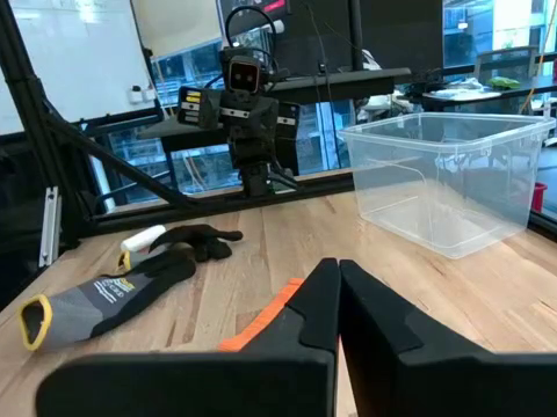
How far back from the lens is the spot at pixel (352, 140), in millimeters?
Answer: It's 578 mm away.
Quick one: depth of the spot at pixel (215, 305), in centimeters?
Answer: Depth: 44.5 cm.
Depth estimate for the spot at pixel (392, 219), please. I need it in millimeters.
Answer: Approximately 541 mm.
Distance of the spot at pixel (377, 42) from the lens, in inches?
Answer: Maybe 132.5 in.
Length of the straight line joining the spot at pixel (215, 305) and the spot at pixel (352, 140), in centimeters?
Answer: Approximately 31.9 cm.
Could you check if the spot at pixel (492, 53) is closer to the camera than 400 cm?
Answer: yes
